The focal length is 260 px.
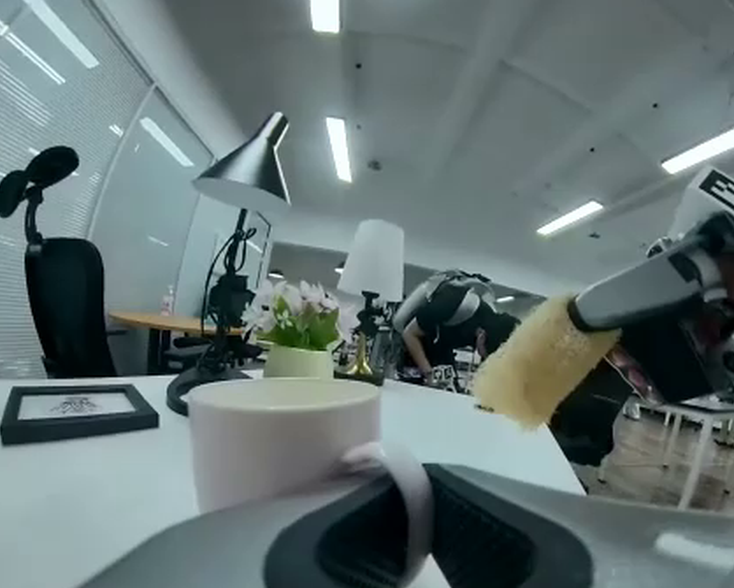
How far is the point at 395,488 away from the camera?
0.080 metres

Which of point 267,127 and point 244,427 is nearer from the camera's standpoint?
point 244,427

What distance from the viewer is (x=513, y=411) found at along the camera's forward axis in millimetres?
118

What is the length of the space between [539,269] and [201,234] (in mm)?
5188

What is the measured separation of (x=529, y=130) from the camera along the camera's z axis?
2.471 meters

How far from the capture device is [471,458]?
0.239 m

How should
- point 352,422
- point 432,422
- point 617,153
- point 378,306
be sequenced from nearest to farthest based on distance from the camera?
1. point 352,422
2. point 432,422
3. point 378,306
4. point 617,153

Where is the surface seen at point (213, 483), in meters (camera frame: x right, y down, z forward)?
(-0.063, 0.071, 0.083)

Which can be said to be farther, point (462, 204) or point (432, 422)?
point (462, 204)

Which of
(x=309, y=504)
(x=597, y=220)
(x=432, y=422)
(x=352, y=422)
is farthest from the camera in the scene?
(x=597, y=220)

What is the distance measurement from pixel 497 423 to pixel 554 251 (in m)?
5.152

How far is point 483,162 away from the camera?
3.154m

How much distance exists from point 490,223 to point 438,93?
2.456 meters

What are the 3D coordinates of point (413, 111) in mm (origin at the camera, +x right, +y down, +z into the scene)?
(463, -2137, 2804)

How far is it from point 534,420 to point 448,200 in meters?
4.447

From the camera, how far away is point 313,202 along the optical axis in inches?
184.80

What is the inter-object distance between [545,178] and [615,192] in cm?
103.4

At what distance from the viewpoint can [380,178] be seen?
403.8 centimetres

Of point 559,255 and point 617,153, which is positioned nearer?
point 617,153

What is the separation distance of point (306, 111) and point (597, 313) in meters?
3.590

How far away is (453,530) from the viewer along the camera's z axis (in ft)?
0.218

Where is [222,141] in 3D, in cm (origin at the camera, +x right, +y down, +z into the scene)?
(-148.5, -155.5, 246.3)

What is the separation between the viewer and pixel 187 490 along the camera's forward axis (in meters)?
0.136
